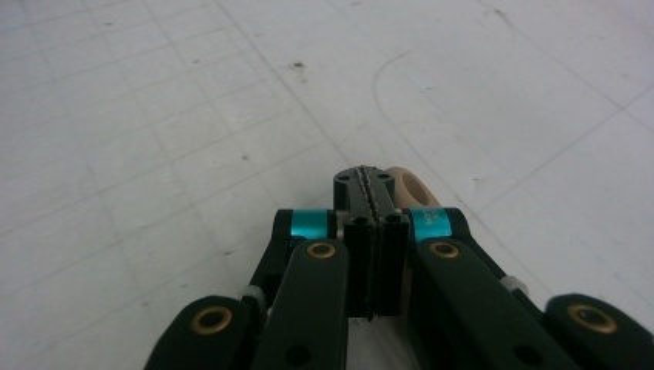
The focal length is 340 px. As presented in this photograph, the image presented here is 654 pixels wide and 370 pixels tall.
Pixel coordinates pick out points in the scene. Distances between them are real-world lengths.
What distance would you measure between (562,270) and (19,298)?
0.542 feet

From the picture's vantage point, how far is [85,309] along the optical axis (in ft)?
0.305

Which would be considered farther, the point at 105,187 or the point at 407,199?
the point at 105,187

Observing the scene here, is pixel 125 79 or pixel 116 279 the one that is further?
pixel 125 79

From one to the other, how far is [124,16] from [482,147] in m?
0.171

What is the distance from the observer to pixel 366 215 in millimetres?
75

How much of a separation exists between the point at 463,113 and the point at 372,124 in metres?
0.041

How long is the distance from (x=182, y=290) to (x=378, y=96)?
105 mm

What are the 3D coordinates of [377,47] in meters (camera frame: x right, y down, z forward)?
(0.024, -0.066, 0.159)

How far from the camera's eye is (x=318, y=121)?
0.134m

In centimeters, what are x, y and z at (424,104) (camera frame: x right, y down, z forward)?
(4.2, -3.4, 14.3)

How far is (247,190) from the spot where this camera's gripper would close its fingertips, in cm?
3.6

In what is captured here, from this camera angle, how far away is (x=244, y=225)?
0.358 feet

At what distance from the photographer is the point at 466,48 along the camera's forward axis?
0.165 meters

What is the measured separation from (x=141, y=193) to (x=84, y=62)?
7.2cm

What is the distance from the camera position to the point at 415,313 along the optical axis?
0.070m

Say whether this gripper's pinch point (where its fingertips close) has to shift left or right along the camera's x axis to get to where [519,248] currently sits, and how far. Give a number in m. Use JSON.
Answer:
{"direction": "right", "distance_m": 0.056}

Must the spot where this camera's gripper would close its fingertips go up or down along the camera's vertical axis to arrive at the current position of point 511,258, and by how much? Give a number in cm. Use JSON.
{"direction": "down", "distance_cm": 1.8}

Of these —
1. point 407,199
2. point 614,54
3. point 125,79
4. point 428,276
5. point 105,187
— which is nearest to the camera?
point 428,276

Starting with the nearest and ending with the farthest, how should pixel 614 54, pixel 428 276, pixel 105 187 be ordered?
1. pixel 428 276
2. pixel 105 187
3. pixel 614 54

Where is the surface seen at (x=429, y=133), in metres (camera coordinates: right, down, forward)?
(0.042, -0.021, 0.135)

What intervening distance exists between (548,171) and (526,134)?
0.060ft

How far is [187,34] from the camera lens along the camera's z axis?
0.501 feet

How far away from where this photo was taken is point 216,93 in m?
0.136

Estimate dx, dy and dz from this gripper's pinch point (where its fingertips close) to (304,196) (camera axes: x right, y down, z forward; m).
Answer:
(-0.016, -0.002, 0.004)

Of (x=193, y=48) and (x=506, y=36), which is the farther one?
(x=506, y=36)

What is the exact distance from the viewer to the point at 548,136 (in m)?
0.140
